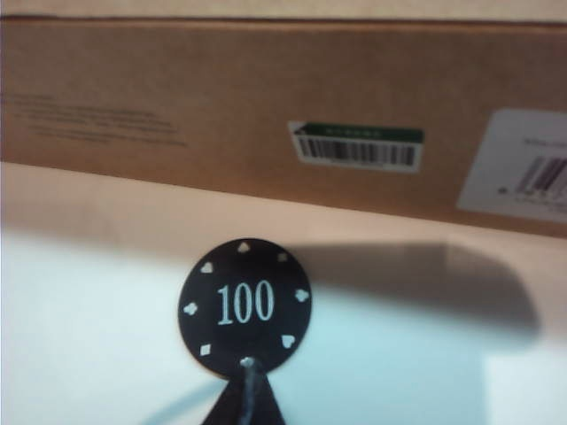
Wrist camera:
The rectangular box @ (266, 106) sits 6.0 cm from the gripper's fingertips.
